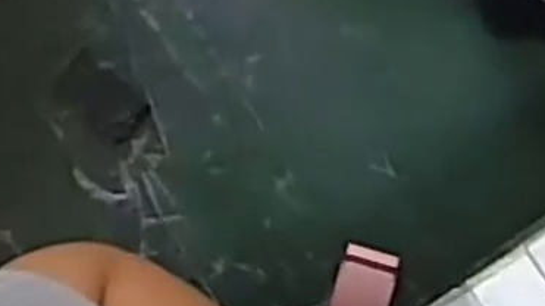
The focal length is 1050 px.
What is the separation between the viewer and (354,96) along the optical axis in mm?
451

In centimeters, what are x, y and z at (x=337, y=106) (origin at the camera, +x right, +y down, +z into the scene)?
(2.8, -2.0, 45.0)

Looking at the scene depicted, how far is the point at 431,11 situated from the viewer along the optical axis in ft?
1.480

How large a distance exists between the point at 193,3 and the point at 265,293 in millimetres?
129

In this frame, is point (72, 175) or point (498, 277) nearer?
point (498, 277)

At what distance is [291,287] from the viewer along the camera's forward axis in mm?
448

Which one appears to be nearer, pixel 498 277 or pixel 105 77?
pixel 498 277

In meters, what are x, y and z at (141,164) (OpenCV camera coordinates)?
(-0.056, 0.005, 0.454)

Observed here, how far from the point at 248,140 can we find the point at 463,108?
0.093 m

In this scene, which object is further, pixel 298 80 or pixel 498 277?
pixel 298 80

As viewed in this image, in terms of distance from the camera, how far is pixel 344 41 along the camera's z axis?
0.454 metres

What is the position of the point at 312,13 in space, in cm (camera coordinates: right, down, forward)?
(1.7, -6.0, 45.7)

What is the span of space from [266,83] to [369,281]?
0.313 feet

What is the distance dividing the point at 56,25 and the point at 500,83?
194mm

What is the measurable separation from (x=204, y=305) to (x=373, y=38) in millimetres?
145

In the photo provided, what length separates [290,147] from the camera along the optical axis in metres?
0.450

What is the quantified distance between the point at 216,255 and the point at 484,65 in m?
0.140

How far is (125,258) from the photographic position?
0.380m

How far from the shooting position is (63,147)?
0.457 metres

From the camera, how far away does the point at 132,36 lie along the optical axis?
46.0 centimetres

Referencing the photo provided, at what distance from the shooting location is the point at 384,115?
17.67 inches
